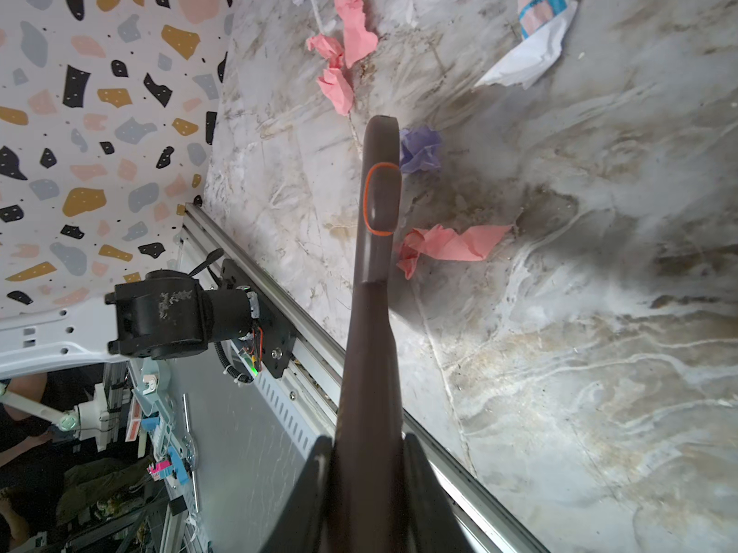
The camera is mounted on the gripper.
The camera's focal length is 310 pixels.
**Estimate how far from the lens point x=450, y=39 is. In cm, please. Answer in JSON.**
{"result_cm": 24.2}

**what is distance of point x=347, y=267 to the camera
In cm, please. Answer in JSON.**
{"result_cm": 31.8}

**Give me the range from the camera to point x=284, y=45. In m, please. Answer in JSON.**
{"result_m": 0.389}

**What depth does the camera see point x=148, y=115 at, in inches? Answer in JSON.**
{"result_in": 20.4}

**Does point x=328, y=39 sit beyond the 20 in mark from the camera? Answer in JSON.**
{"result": false}

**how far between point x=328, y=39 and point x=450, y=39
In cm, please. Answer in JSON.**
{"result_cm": 13.0}

